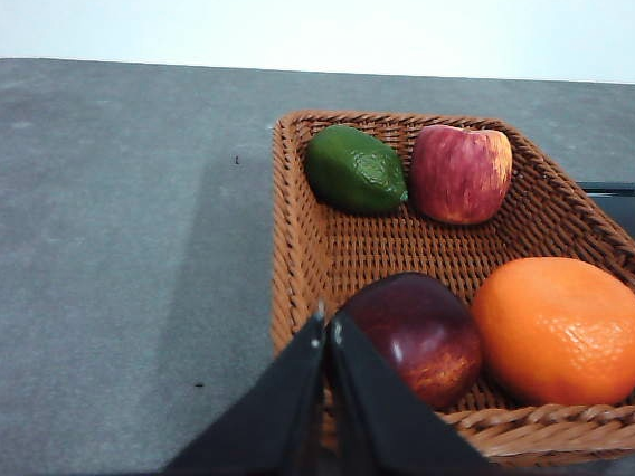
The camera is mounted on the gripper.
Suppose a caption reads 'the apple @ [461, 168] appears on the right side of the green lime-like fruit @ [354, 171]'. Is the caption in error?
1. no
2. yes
1.
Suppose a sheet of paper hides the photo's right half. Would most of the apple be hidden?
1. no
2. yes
2.
